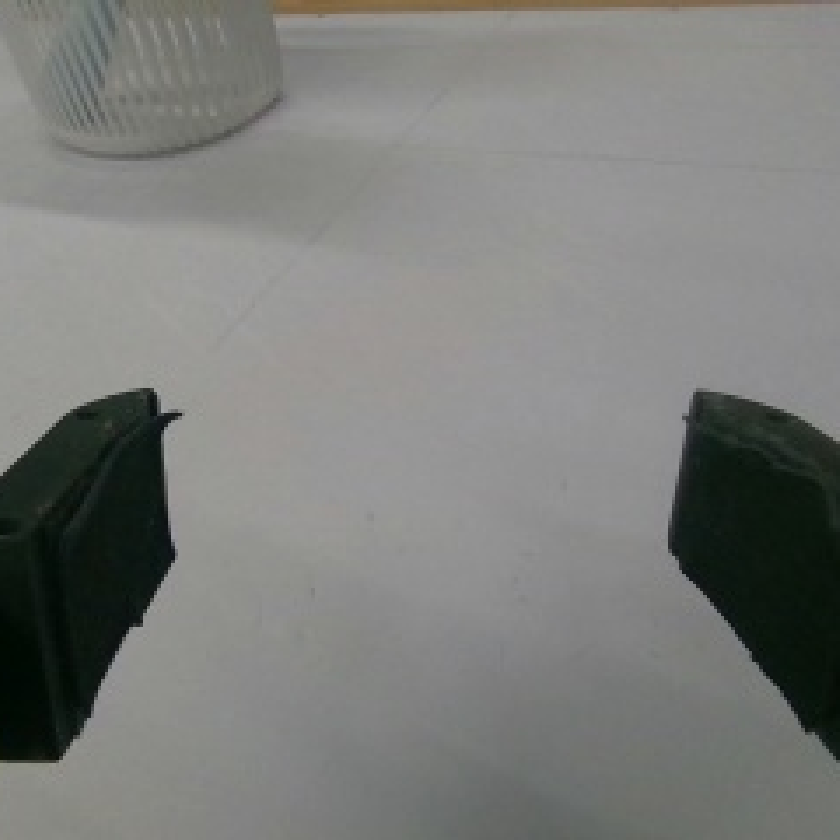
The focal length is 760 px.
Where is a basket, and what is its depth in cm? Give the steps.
Pixel: (138, 68)
Opposite edges: (22, 78), (281, 78)
Span in pixels = 281 - 22 = 259 px
Physical span ≈ 11.6 cm
Depth = focal length · physical span / span in pixels = 760 · 11.6 / 259 = 34.0 cm
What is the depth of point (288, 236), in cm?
27.5
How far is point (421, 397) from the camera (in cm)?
20.5
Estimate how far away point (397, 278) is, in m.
0.24
